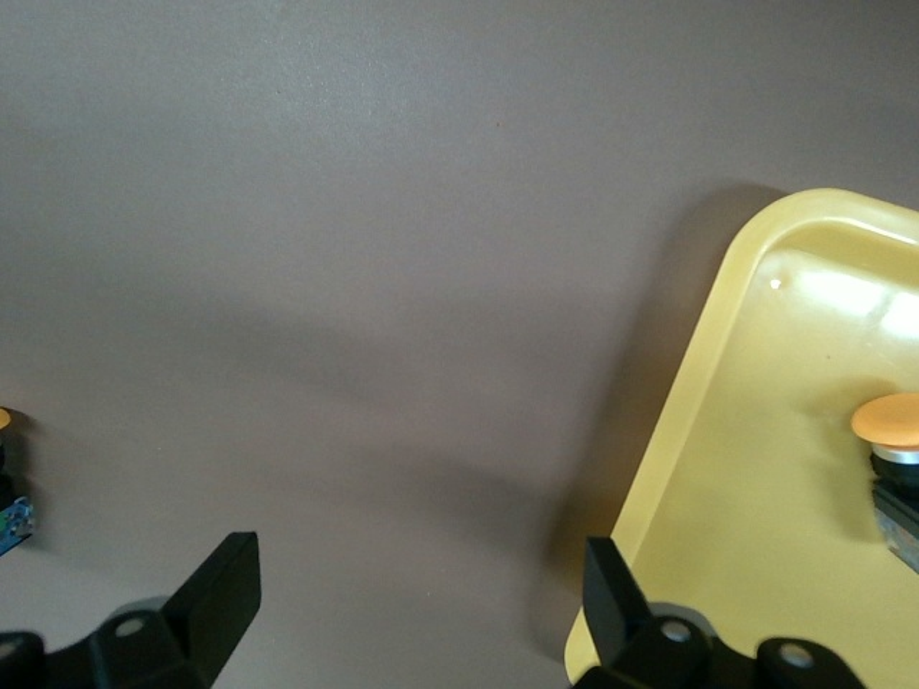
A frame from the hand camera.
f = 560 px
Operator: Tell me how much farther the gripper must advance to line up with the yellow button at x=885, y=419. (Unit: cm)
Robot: Something like 7.9 centimeters.
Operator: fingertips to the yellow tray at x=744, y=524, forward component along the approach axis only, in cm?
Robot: Approx. 10.9 centimeters.
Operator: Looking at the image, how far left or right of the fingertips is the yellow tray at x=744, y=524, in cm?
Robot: I'd say 15.4 centimeters right.
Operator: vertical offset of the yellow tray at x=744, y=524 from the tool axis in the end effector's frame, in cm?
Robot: You'd move 4.3 centimeters down.
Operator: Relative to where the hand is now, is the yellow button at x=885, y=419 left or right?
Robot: Right, that's it.
